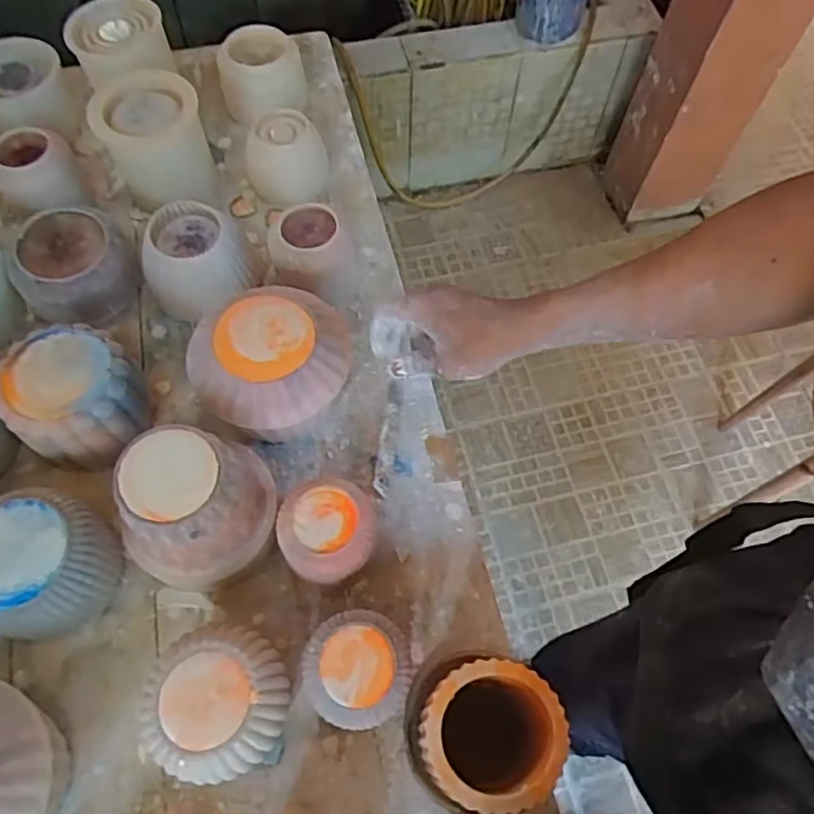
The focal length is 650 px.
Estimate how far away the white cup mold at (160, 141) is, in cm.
65.8
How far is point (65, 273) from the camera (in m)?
0.583
